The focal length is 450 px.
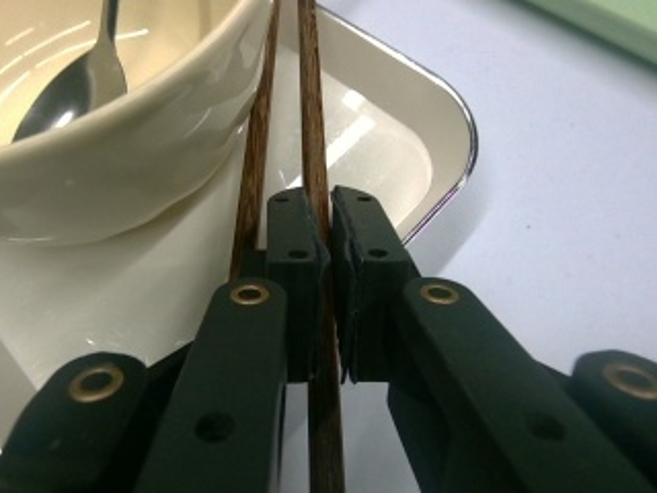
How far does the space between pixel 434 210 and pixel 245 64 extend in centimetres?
6.7

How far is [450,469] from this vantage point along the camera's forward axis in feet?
0.203

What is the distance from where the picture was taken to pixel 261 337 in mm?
66

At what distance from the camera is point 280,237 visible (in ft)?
0.298

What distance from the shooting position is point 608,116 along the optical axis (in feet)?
0.529

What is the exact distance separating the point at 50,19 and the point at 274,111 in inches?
3.15

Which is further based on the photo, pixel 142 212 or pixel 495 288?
pixel 495 288

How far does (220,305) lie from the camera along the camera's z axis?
0.237 ft

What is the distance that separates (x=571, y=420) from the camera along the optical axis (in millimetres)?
55

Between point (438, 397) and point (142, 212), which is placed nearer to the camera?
point (438, 397)

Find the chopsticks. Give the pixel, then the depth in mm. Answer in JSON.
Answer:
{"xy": [308, 124], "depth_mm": 134}

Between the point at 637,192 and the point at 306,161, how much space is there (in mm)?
105

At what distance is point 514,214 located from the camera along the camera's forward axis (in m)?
0.142

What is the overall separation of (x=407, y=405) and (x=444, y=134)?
0.092 metres

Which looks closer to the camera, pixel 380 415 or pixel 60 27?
pixel 380 415

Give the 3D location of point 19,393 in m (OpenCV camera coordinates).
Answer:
(-0.080, 0.038, 0.108)

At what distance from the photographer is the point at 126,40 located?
0.487 feet

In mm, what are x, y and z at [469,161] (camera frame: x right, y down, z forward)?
(40, -24, 130)
